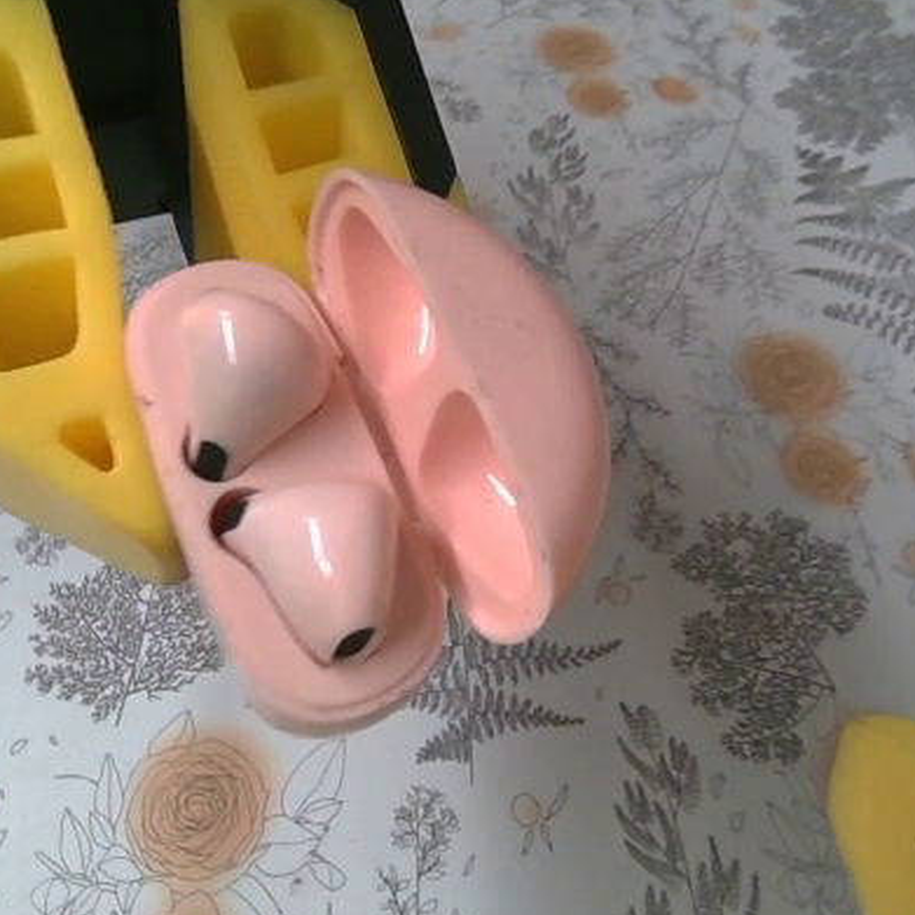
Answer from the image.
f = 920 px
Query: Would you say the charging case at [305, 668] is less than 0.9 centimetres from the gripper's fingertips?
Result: no
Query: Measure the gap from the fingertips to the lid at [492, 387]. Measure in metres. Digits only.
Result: 0.043
